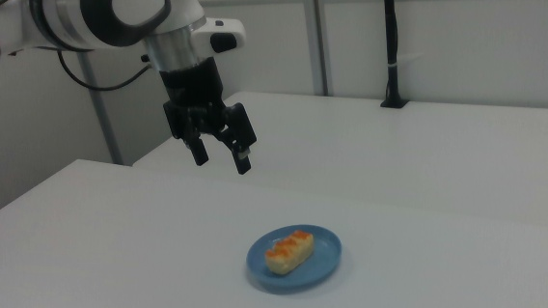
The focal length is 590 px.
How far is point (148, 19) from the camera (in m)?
0.665
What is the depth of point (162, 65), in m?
0.751
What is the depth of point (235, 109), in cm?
78.5
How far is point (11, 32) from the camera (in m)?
0.669
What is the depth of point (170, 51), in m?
0.737
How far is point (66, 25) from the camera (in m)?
0.656
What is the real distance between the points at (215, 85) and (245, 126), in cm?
6.8
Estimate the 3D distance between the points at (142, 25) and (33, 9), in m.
0.133
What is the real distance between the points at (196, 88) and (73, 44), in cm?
15.6
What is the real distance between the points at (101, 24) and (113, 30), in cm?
1.3
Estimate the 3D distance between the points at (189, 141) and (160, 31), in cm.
18.9
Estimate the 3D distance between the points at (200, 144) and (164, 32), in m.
0.203
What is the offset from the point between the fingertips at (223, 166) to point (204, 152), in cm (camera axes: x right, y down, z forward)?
-3.3, -2.4, 2.2
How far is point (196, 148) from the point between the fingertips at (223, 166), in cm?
5.2
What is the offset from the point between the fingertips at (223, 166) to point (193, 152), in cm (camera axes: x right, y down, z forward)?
-4.6, -2.2, 0.6
